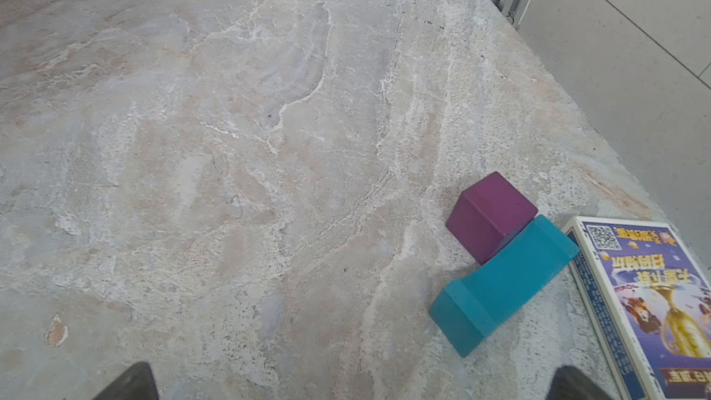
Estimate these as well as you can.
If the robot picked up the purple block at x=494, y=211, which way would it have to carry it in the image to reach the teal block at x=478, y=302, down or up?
Down.
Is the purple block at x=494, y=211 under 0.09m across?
Yes.
